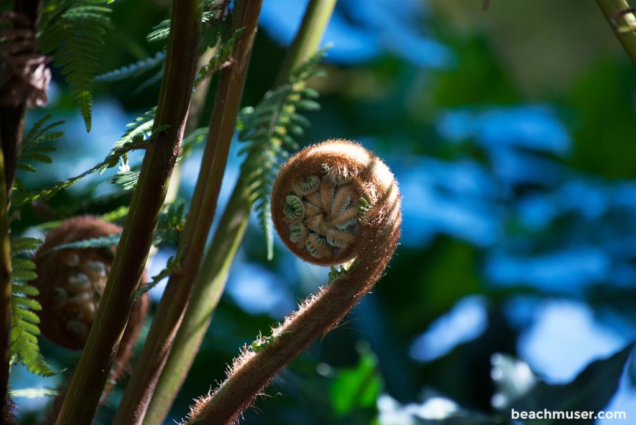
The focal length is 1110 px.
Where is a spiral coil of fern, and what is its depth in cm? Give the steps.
Location: (321, 233)
Endpoints: (235, 422), (371, 153)
Size in pixels = √((371 - 235)² + (422 - 153)²) = 301 px
Physical size ≈ 13.9 cm
Depth = focal length × physical size / size in pixels = 1110 × 13.9 / 301 = 51.3 cm
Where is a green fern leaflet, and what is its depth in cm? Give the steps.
Location: (274, 136)
Endpoints: (267, 257), (320, 51)
Size in pixels = √((320 - 267)² + (257 - 51)²) = 213 px
Physical size ≈ 11.8 cm
Depth = focal length × physical size / size in pixels = 1110 × 11.8 / 213 = 61.5 cm
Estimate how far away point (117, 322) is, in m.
0.470
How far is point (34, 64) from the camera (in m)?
0.403
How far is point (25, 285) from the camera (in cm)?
46.0
